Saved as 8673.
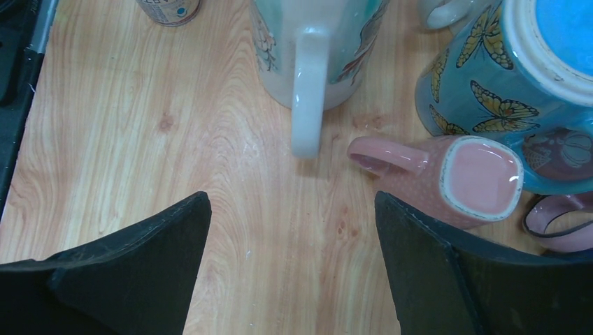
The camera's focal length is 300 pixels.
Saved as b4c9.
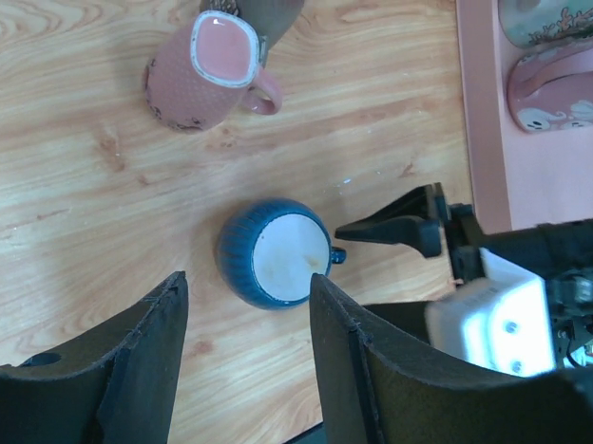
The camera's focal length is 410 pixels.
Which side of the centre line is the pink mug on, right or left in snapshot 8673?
Right
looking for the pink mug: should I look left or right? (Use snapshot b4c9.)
Left
